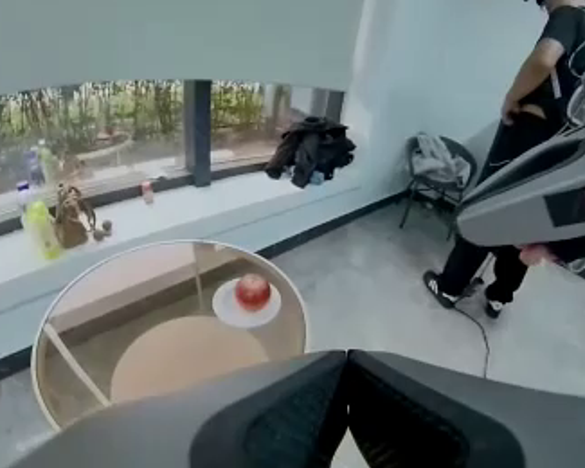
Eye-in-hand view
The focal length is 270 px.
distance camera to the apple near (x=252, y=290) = 0.65 metres
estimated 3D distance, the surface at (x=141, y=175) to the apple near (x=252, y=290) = 1.01 metres
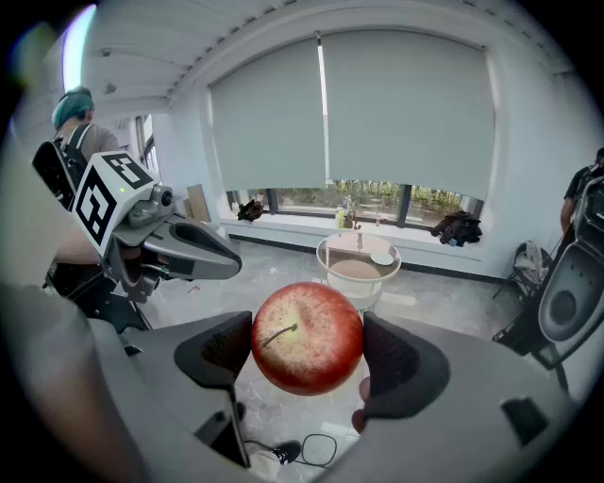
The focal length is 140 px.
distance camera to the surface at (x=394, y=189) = 1.51 metres
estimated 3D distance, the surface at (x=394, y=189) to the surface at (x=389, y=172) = 0.30 metres
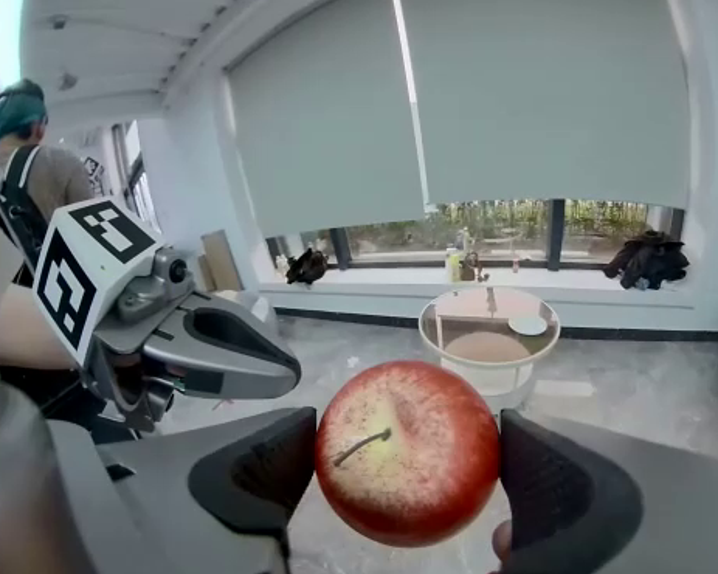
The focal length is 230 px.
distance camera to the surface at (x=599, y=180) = 0.94 metres
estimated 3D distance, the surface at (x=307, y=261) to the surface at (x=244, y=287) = 1.18 metres
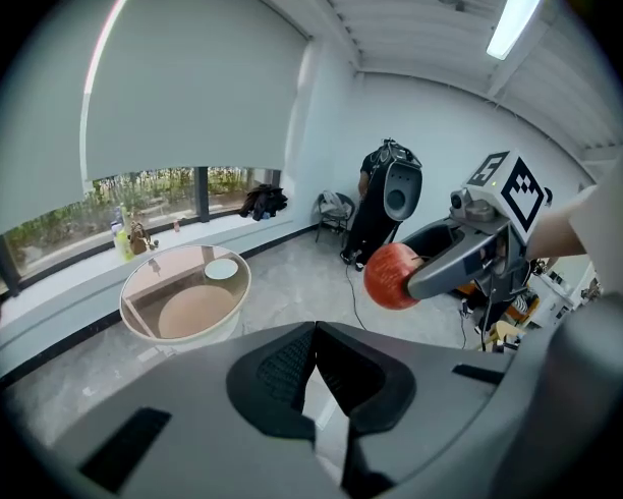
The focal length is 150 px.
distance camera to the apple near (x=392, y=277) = 0.14 metres
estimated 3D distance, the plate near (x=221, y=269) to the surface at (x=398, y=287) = 0.81 metres
